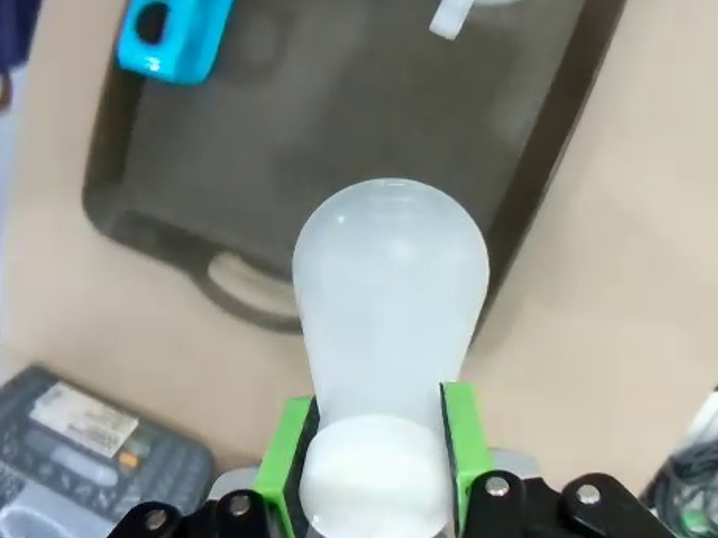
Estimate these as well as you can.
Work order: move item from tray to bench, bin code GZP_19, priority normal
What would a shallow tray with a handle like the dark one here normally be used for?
Holding or carrying items
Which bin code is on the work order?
GZP_19
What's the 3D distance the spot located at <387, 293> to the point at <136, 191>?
27.7 cm.
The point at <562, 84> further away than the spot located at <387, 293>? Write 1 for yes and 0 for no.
1
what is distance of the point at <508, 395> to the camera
41.7 cm.
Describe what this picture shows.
A gripper with green jaws holds a frosted white bulb-shaped object above a beige surface, with a dark handled tray, a bright blue item and a grey case nearby.
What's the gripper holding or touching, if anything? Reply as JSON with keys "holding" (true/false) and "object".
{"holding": true, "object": "frosted white bulb-shaped object"}
